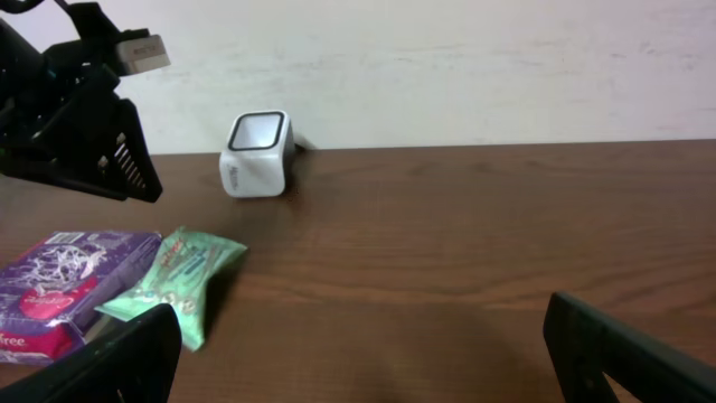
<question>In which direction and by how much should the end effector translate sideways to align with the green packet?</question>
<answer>Close to 15.3 centimeters left.</answer>
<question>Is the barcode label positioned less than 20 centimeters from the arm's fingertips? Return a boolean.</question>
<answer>False</answer>
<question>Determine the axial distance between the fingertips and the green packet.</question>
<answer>21.9 centimeters.</answer>
